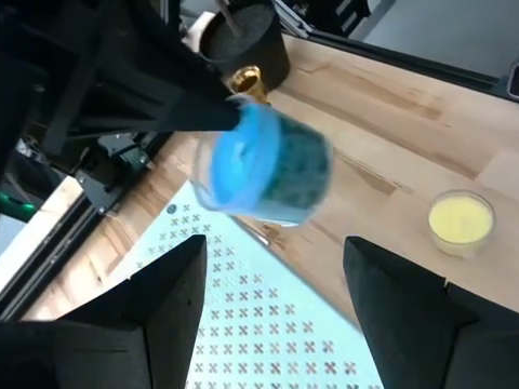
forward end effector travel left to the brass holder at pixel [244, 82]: 26.4 cm
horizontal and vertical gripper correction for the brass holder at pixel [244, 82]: 1.5 cm left / 4.4 cm up
